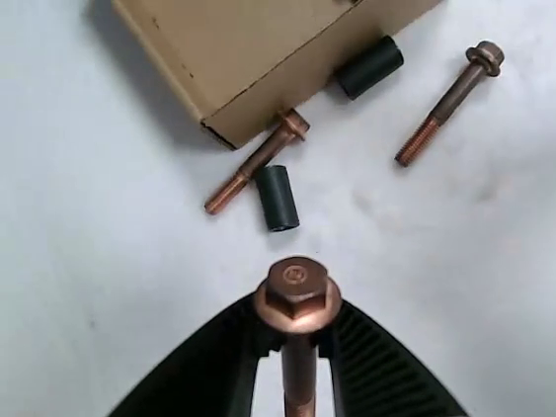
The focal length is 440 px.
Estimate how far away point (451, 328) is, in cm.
23.0
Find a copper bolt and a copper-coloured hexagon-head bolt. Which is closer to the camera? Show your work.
Copper bolt: at (292, 127), depth ≈ 23.7 cm
Copper-coloured hexagon-head bolt: at (297, 300), depth ≈ 11.5 cm
Depths: 11.5 < 23.7
Answer: copper-coloured hexagon-head bolt
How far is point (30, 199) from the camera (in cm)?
27.8
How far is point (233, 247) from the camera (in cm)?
25.4
